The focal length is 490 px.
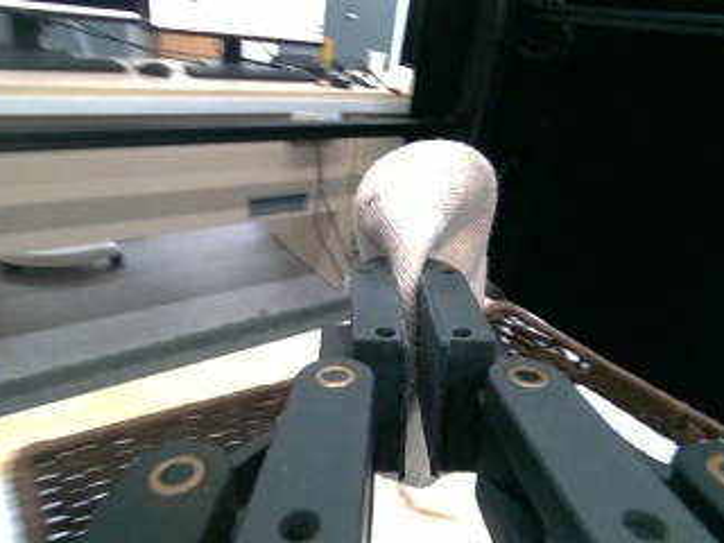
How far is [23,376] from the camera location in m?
1.267

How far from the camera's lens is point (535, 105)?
1502 millimetres

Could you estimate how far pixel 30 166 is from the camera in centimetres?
114.8

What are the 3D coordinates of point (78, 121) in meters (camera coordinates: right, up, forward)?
(-0.662, 0.351, 1.116)

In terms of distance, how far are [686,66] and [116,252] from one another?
1.846 m

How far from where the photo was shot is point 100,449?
0.262 meters

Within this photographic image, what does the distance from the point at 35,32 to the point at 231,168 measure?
70.6 centimetres

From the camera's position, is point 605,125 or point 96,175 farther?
point 605,125

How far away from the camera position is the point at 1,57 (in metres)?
1.274

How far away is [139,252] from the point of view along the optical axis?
194.1cm

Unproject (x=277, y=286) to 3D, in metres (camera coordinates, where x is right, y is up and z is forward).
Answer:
(-0.321, -0.055, 1.845)

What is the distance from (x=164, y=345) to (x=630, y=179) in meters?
1.390

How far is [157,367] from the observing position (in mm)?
1372

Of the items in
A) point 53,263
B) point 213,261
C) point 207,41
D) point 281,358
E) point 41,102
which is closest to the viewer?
point 281,358

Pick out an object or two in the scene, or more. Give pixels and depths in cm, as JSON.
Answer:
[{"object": "tan cloth", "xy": [428, 213], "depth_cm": 10.0}]

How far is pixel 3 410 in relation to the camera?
116.3 cm

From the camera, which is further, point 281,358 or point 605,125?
point 605,125

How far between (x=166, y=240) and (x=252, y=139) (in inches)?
44.27
